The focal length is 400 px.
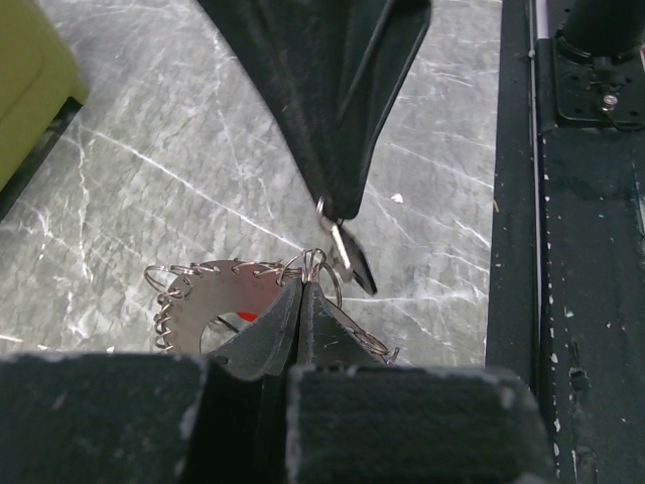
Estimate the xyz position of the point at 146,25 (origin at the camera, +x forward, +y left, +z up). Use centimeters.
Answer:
(49.7, 22.2, 27.8)

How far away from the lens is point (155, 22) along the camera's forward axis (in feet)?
1.631

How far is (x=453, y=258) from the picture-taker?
0.930ft

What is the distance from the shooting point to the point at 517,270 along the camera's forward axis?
0.902 feet

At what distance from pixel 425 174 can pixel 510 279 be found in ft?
0.348

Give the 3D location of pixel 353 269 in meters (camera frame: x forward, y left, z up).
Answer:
(0.150, -0.012, -0.010)

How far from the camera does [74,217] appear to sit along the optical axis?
352 mm

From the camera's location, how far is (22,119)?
14.03 inches

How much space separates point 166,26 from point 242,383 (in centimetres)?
56.4

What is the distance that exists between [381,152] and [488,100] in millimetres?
113

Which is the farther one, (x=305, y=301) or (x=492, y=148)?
(x=492, y=148)

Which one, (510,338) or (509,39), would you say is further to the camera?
(509,39)

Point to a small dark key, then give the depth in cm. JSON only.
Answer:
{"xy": [352, 263], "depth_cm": 14.9}

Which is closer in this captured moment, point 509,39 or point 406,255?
point 406,255

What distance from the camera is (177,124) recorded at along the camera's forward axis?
1.298 feet

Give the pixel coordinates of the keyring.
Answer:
(191, 303)

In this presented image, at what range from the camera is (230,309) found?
0.185 metres

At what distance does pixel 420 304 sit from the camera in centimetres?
27.0

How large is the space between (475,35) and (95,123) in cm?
40.7
